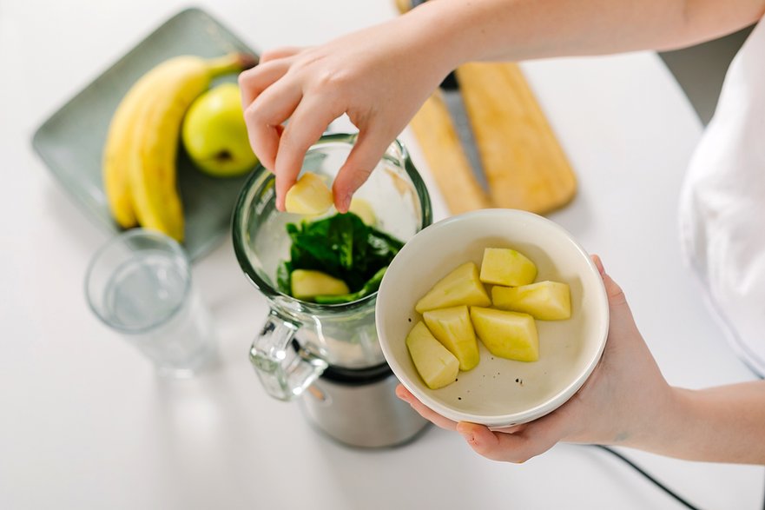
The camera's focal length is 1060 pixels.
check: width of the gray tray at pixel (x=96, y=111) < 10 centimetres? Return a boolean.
False
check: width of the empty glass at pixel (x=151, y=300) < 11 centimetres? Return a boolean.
True
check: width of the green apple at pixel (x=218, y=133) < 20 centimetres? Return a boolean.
True
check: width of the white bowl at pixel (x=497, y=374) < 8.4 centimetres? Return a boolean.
False
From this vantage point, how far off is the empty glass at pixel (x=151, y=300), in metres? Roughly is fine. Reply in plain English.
From the lens, the empty glass at pixel (x=151, y=300) is about 0.87 metres away.
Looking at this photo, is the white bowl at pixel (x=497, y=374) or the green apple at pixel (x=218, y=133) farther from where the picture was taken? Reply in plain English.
Between the white bowl at pixel (x=497, y=374) and the green apple at pixel (x=218, y=133), the more distant from the lens is the green apple.
